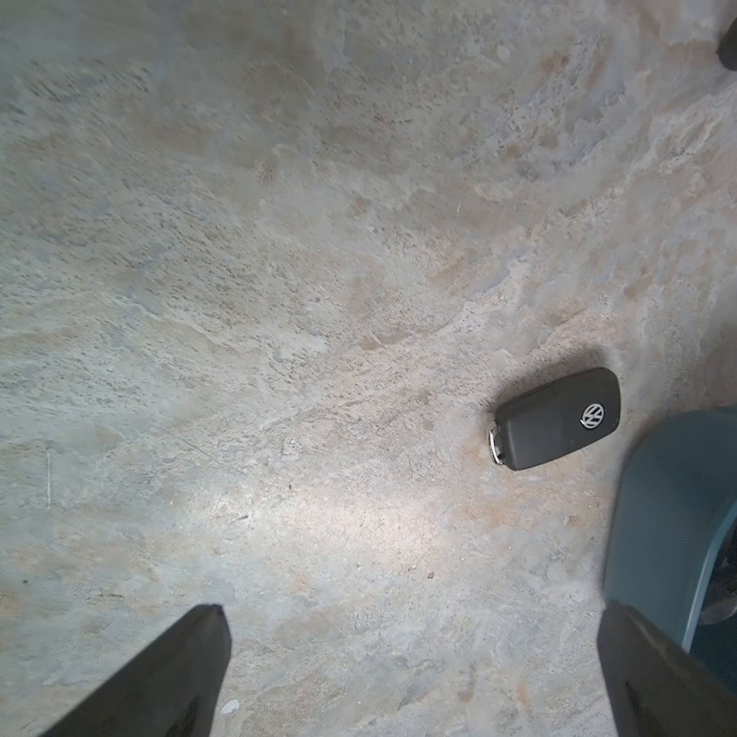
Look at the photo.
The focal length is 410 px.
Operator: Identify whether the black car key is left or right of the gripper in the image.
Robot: I'm going with right.
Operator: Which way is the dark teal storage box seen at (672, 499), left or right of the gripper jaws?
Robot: For the dark teal storage box, it's right.
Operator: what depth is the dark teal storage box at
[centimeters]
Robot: About 19.4 centimetres.
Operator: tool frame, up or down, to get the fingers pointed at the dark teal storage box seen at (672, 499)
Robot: Shift down.
